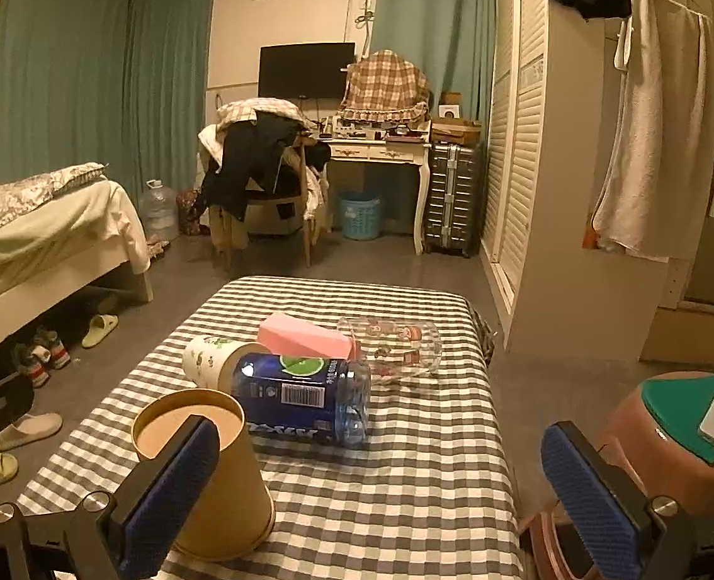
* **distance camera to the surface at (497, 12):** 2.03 meters
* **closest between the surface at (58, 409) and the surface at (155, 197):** the surface at (58, 409)
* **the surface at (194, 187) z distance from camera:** 3.05 meters
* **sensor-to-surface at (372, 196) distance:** 2.64 meters
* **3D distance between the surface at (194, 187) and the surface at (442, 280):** 2.26 meters
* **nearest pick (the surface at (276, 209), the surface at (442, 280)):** the surface at (442, 280)
